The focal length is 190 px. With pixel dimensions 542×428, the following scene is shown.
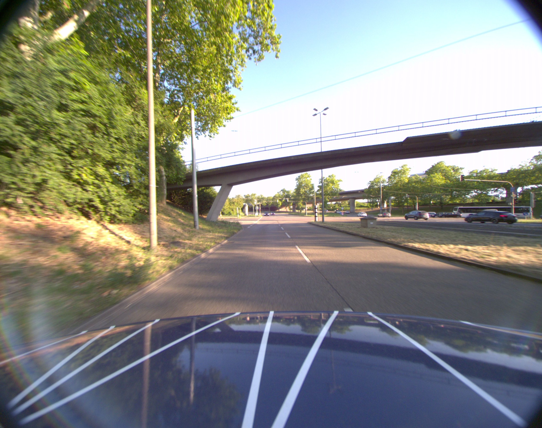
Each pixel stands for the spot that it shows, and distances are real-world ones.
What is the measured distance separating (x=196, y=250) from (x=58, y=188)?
15.3 ft

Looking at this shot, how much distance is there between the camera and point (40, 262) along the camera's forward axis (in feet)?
14.9

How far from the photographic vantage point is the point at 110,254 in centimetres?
612

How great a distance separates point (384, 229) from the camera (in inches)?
635

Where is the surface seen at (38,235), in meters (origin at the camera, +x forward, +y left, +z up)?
(5.48, 6.73, -0.54)

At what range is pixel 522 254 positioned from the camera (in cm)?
633

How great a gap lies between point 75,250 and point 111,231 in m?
2.27

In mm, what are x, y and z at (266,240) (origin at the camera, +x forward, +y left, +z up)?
(11736, 370, -1474)

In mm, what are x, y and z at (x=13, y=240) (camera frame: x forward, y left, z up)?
(4829, 6570, -613)

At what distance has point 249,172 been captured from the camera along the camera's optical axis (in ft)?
61.6

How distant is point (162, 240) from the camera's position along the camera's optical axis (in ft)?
28.8

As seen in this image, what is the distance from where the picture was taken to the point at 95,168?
7021 millimetres

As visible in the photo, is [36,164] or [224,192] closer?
[36,164]

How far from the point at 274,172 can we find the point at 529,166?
83.0 m

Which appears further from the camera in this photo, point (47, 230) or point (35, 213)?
point (35, 213)

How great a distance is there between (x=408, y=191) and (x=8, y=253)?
7796cm

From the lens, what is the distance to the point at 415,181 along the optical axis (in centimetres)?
6452

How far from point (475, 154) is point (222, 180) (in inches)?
850

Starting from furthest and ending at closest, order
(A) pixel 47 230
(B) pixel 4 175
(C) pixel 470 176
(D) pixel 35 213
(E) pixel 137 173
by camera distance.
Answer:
1. (C) pixel 470 176
2. (E) pixel 137 173
3. (D) pixel 35 213
4. (A) pixel 47 230
5. (B) pixel 4 175

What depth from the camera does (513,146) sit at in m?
13.2

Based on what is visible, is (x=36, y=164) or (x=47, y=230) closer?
(x=36, y=164)

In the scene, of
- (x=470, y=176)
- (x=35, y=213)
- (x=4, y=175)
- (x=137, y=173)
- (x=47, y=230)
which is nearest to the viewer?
(x=4, y=175)

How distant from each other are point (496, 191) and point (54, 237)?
94104 mm
